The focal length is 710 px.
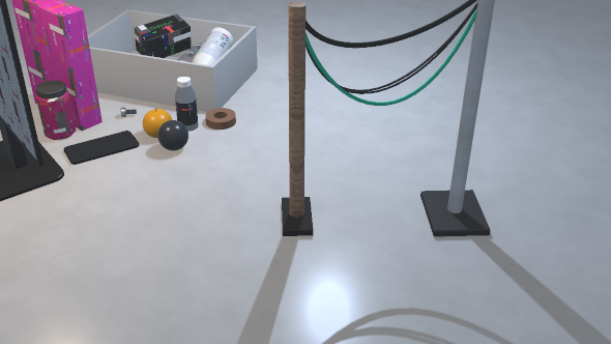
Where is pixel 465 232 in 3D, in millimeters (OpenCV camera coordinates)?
(291, 110, 1309)

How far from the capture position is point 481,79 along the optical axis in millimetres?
1198

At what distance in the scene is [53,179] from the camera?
1.443 meters

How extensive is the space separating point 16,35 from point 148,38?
1.917 feet

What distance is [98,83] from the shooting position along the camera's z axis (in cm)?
176.8

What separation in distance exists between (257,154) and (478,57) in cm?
55.6

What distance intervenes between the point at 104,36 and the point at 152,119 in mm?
411

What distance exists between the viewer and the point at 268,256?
126.2cm

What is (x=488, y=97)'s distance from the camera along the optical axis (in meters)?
1.770

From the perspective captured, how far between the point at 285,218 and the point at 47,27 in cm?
68.9

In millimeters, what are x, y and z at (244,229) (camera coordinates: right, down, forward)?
(-113, 107, 1325)

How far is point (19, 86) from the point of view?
1156mm

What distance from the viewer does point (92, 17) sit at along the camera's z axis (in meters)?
2.215

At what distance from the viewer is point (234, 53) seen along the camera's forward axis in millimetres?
1734

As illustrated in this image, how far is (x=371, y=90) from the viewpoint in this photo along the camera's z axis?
3.965 ft

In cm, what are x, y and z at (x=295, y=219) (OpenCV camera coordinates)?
(-1.8, 8.8, 132.8)

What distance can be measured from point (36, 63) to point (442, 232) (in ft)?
3.293
